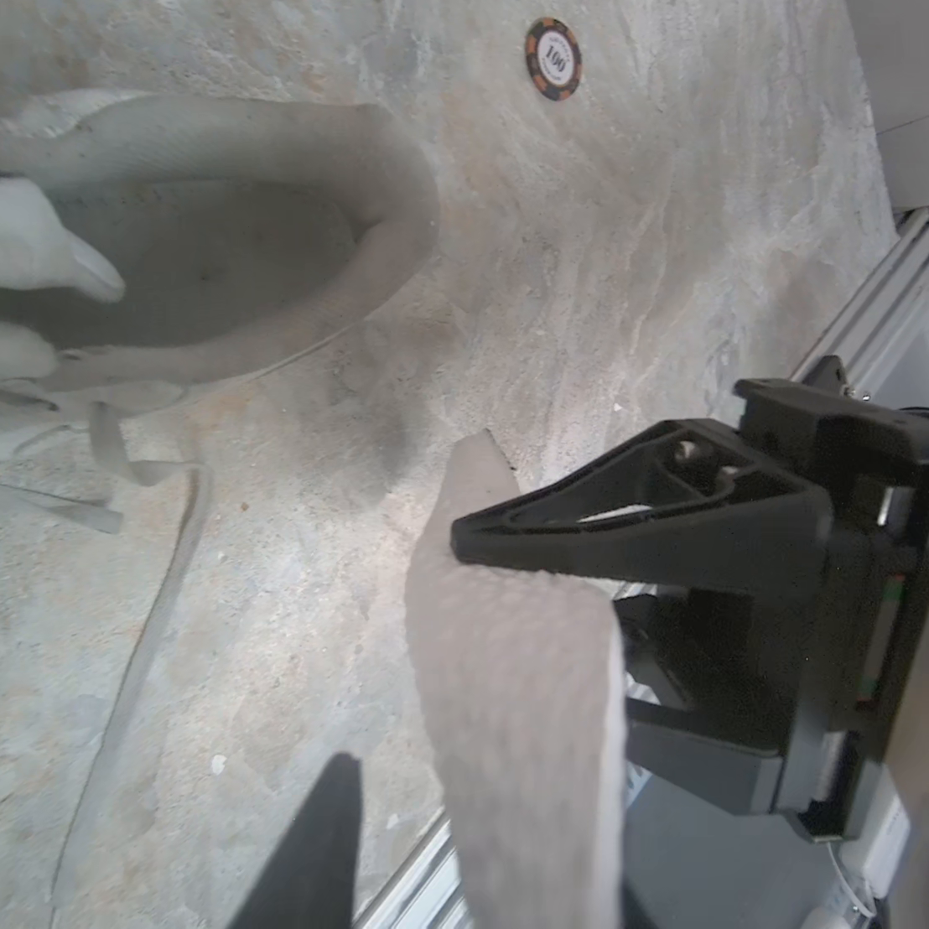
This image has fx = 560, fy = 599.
Query: Would a move to the left bring the gripper in line with the poker chip? (yes/no)
Result: no
Query: From the jaws, how far left or right is the shoe located at (223,210)? Measure in millimeters.
Result: The off-center distance of the shoe located at (223,210) from the gripper centerline is 95 mm left.
Query: What's the camera depth reading for the poker chip? Measure in millimeters.
Result: The estimated depth of the poker chip from the camera is 328 mm.
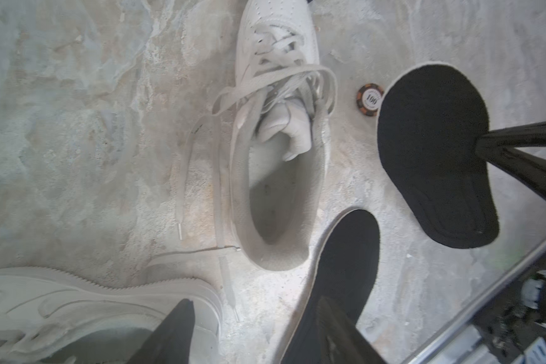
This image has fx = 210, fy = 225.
Query: Would a move to the left bring the gripper in line with the shoe located at (110,321)? (yes/no)
Result: yes
Query: What's the camera depth reading for the shoe located at (110,321)? Measure in millimeters.
Result: The estimated depth of the shoe located at (110,321) from the camera is 155 mm.
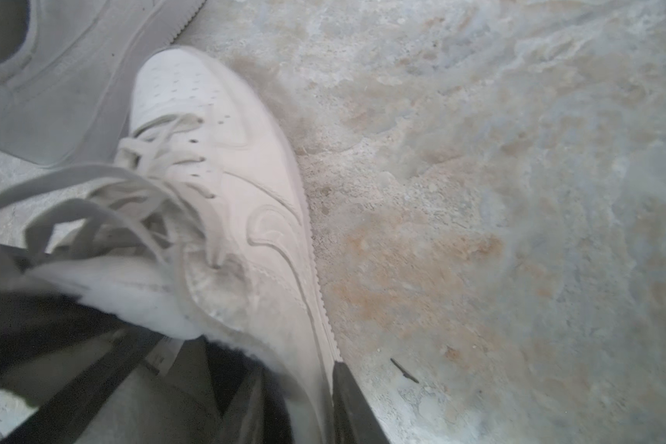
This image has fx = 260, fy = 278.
Query: Would a move to the left bring the gripper in line with the shoe located at (46,48)? (yes/no)
Result: yes
Query: What's the camera depth reading for the shoe located at (46,48)? Measure in millimeters.
Result: The estimated depth of the shoe located at (46,48) from the camera is 149 mm.
